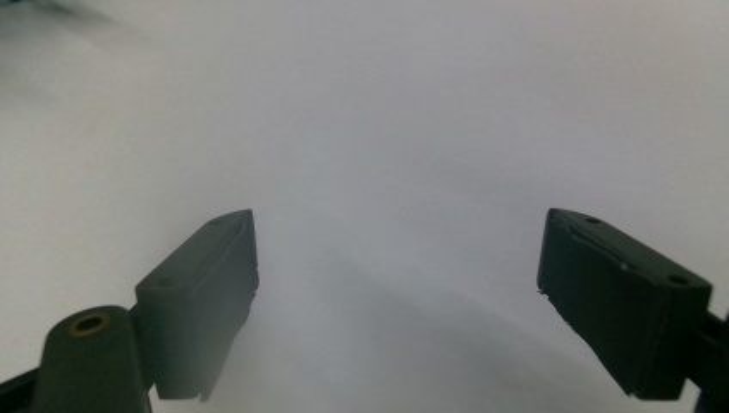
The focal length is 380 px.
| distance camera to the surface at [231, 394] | 121 mm. |
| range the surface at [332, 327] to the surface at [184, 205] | 91 mm. |
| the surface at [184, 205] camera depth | 170 mm. |
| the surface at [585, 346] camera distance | 120 mm. |
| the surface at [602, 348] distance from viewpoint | 76 mm. |
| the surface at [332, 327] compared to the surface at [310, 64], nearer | The surface at [332, 327]. |
